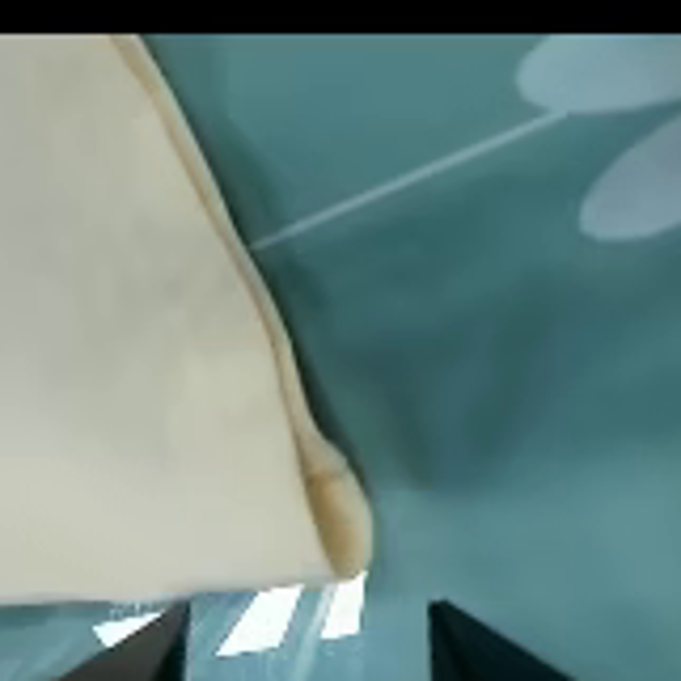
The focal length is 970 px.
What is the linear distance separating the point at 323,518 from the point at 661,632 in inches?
2.79

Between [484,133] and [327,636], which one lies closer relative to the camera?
[484,133]

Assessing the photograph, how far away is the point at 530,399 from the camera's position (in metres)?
0.18

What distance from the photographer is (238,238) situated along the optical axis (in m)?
0.18

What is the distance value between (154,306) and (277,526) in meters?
0.05

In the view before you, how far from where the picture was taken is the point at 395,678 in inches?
8.77

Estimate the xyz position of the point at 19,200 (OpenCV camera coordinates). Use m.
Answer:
(-0.063, -0.027, 0.192)

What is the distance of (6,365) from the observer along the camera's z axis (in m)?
0.21

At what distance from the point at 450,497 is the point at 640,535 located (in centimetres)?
3.6

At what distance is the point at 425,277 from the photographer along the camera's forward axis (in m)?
0.17

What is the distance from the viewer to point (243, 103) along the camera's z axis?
17.0 centimetres

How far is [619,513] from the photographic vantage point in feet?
0.59

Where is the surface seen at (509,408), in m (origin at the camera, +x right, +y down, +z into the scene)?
(0.031, 0.013, 0.179)

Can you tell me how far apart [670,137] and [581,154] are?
0.01 metres

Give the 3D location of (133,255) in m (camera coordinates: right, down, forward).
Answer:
(-0.040, -0.016, 0.188)

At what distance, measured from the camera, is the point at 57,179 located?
0.19 m

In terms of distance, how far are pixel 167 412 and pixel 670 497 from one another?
10.0 cm

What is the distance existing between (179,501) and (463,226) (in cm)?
8.9

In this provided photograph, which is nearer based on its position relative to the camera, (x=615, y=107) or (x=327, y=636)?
(x=615, y=107)

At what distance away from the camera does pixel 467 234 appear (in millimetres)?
167
